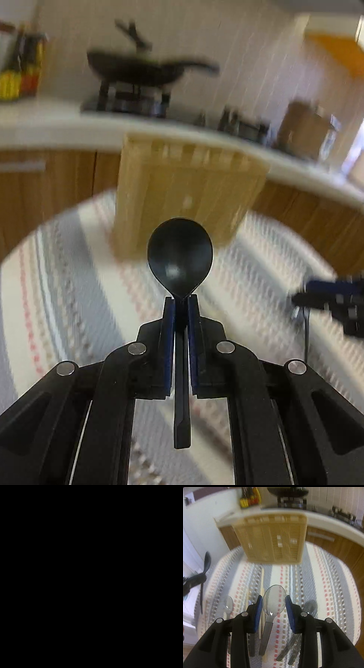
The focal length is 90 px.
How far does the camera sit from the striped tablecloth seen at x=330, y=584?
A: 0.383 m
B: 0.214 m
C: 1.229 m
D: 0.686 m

B

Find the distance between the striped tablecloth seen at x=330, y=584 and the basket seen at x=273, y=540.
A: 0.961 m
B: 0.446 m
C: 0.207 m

C

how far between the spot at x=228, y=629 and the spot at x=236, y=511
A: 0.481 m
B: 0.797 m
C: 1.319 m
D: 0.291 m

B

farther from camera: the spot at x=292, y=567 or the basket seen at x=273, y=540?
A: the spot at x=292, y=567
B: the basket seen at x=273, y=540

A

